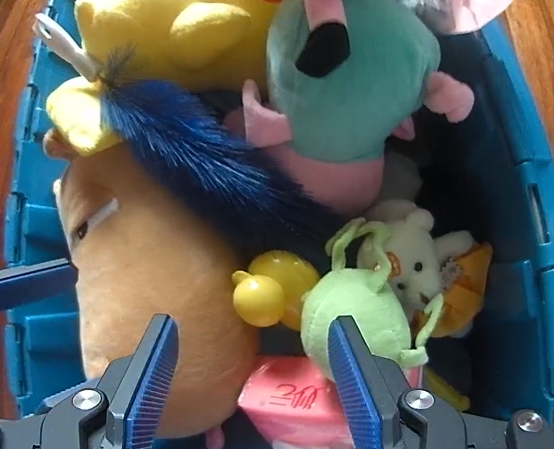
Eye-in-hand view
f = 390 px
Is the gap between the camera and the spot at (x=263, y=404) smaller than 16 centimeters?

No

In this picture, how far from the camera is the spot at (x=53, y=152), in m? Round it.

Estimated at 0.27 meters.

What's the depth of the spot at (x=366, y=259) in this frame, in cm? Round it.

Looks like 21 centimeters.

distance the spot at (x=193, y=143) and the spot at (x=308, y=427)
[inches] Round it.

8 inches

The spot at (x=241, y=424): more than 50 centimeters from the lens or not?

No

